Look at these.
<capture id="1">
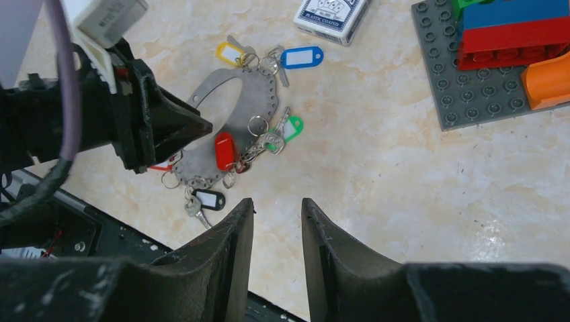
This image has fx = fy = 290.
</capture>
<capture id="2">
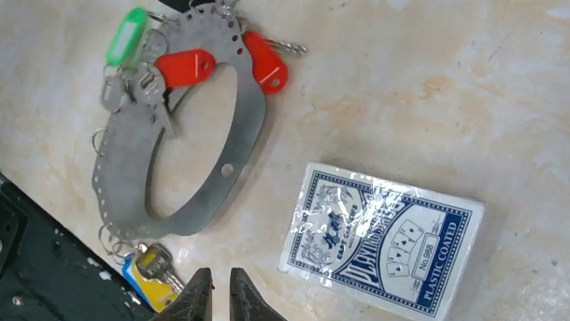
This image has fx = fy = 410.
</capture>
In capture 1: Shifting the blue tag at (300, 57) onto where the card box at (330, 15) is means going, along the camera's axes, 0.030 m right, 0.035 m up and 0.025 m back.
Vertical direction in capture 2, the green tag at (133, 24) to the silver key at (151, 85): down.
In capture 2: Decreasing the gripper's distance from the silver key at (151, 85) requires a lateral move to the left.
